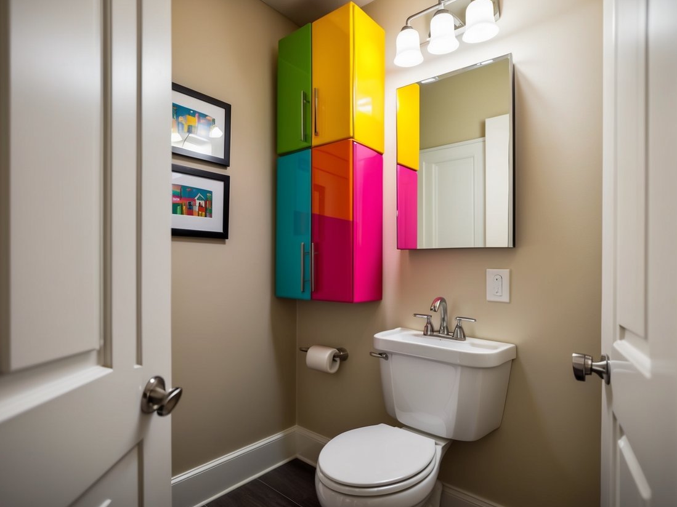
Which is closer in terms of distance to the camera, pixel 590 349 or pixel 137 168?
pixel 137 168

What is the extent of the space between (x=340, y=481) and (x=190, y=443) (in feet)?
3.01

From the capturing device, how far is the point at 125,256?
23.8 inches

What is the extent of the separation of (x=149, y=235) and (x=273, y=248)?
4.84 feet

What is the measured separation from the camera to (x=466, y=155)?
5.40 feet

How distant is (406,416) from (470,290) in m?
0.59

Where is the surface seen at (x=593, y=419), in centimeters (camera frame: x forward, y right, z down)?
(138, 90, 59)

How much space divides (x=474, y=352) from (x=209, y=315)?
1192 millimetres

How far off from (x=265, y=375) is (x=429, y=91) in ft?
5.43

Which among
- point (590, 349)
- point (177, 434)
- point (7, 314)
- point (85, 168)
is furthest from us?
point (177, 434)

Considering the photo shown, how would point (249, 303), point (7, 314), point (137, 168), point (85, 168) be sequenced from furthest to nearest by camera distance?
1. point (249, 303)
2. point (137, 168)
3. point (85, 168)
4. point (7, 314)

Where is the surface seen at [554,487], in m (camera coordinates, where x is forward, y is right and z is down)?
(1.46, 0.81, 0.87)

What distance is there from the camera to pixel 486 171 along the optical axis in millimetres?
1598

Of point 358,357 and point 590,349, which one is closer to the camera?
point 590,349

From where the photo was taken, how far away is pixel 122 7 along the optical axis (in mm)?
597

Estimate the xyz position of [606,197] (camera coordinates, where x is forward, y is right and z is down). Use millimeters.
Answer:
(924, 629, -131)

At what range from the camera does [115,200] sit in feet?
1.92

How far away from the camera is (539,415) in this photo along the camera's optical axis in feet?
4.92

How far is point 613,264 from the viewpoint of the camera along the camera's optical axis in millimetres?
847

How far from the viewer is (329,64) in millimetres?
1829

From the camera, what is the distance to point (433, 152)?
1.74m

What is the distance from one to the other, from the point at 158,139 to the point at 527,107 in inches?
56.4
